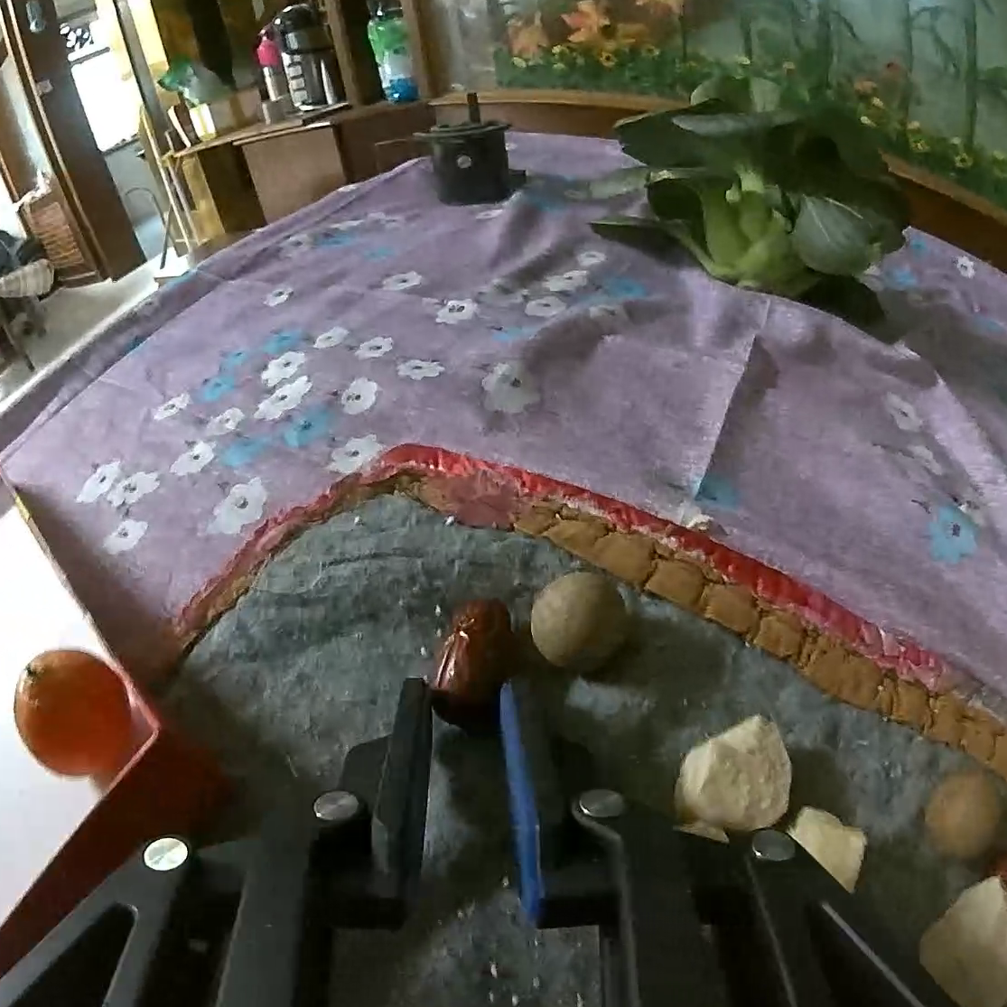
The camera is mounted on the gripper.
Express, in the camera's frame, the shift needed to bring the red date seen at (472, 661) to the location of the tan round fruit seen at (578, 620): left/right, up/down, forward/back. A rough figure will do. 2 cm to the right, then 1 cm up, then 0 cm back.
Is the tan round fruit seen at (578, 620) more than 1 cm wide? Yes.
